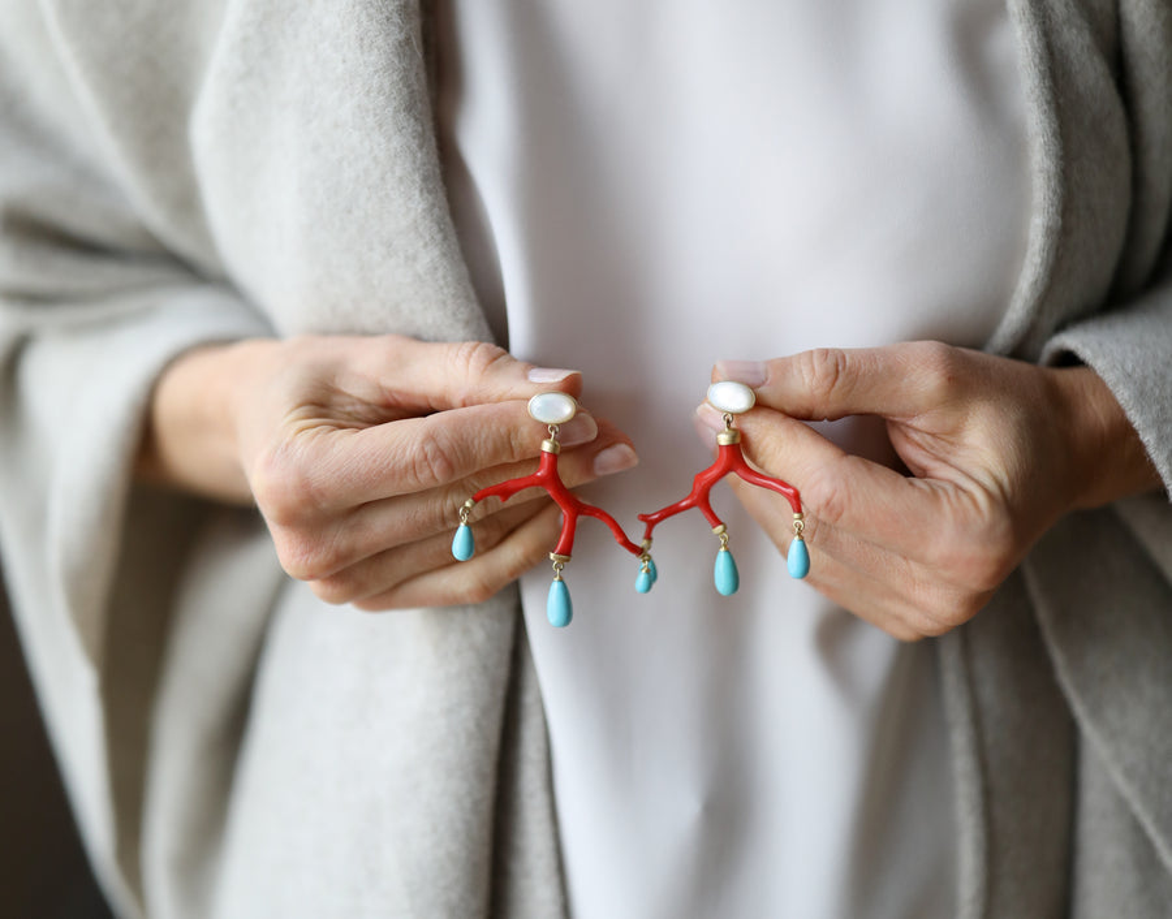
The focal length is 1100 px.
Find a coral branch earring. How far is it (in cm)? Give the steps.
Location: (556, 491)
Edges: (541, 395), (551, 624)
Size in pixels = sqrt((551 - 541)^2 + (624 - 395)^2) = 229 px
True size ≈ 6.2 cm
Depth = focal length * true size / size in pixels = 1100 * 6.2 / 229 = 29.8 cm
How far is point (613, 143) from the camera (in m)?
0.313
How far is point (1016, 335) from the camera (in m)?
0.324
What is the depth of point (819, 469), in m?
0.294
